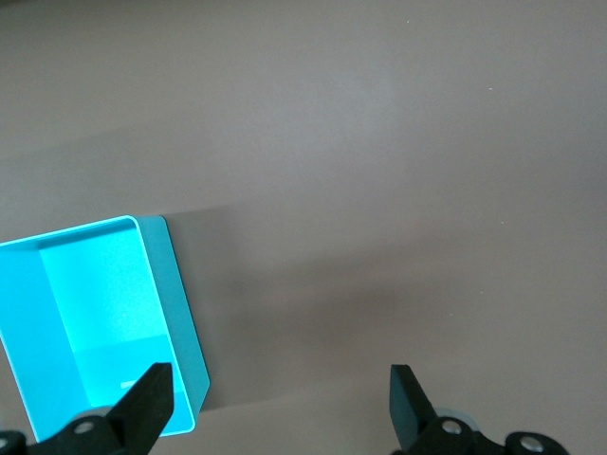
Operator: From this vantage point, how far off is the cyan bin at (174, 294)? (Unit: inches) Round it. Write numbers in words.
Robot: Twenty-two inches
Operator: From this vantage point, how far off is the surface at (7, 145)? (Unit: inches) Round it. Write numbers in words.
Robot: Twenty-three inches
Operator: From this vantage point, how far off is the surface at (427, 414)? (Unit: inches) Round it. Write numbers in words.
Robot: Five inches
Operator: From this vantage point, how far off is the surface at (332, 392)? (Unit: inches) Round it. Write numbers in words.
Robot: Twenty-four inches
Operator: From this vantage point, how far off is the surface at (91, 314)? (Unit: inches) Round it. Write numbers in words.
Robot: Twenty-four inches
Operator: From this vantage point, how far off is the surface at (121, 300)? (Unit: inches) Round it. Write numbers in words.
Robot: Twenty-four inches
Operator: How far is it from the surface at (427, 414) over to the cyan bin at (174, 294)? (Unit: inches) Round it. Write numbers in words.
Robot: Twenty inches
Operator: I want to know how far the surface at (267, 99) is from the camera. (Unit: inches) Round it. Write numbers in words.
Robot: Twenty-two inches
